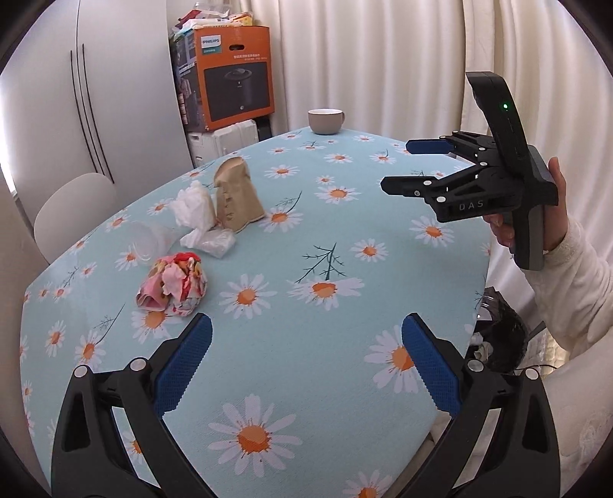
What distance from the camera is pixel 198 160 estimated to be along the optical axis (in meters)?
1.153

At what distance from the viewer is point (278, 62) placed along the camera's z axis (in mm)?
944

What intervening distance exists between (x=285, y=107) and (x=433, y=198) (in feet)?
4.010

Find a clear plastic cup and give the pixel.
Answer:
(148, 241)

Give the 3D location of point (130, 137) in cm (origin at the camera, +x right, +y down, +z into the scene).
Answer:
(-86.6, -55.4, 82.9)

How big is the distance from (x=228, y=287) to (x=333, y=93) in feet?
3.335

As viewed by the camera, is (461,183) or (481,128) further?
(481,128)

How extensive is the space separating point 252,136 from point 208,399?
1.202m

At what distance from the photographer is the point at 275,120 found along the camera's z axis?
3.956 ft

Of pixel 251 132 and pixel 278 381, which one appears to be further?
pixel 251 132

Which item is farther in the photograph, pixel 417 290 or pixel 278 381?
pixel 417 290

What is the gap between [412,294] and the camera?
213mm

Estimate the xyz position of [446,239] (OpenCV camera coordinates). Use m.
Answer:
(0.185, -0.013, 0.271)

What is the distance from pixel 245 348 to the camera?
182mm

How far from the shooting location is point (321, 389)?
0.505ft

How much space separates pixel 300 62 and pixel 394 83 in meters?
0.498

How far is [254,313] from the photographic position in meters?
0.208

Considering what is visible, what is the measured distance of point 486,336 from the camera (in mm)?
512
